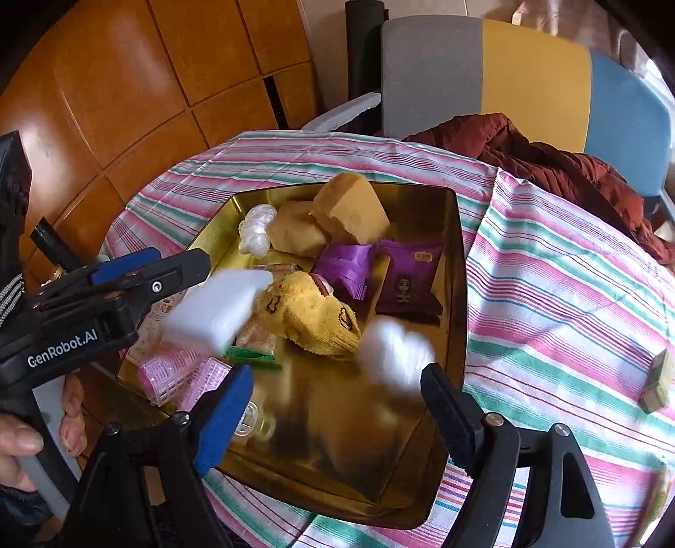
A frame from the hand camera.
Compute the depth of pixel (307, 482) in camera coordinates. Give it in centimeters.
It's 15.2 centimeters away.

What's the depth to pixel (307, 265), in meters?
It's about 0.272 meters away.

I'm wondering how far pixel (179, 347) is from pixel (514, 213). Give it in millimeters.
Roughly 401 millimeters.

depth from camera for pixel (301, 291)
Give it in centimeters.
Roughly 17.4 centimeters from the viewpoint.

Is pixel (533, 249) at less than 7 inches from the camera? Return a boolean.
false

